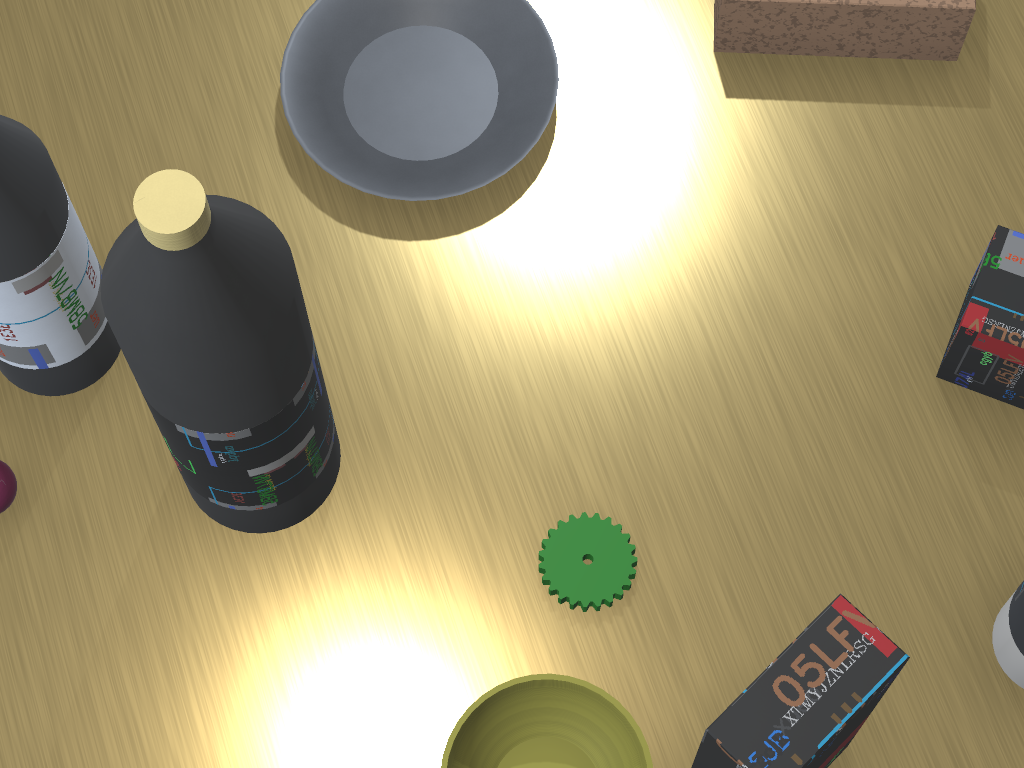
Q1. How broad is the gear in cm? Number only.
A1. 5.1

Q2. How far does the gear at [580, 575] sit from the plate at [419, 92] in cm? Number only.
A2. 31.6

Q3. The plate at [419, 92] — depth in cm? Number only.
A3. 120.3

